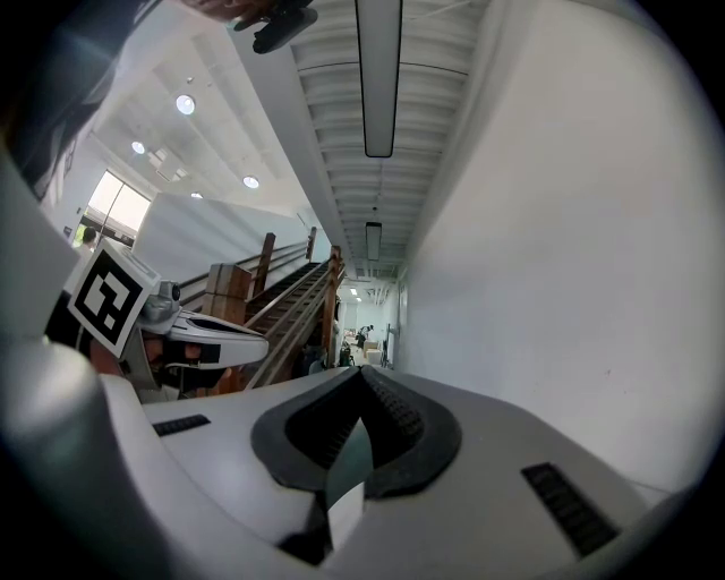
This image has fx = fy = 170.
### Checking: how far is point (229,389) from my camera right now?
0.65 meters.

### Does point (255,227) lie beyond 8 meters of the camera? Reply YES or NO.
NO.

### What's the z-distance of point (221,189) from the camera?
2.26 meters.

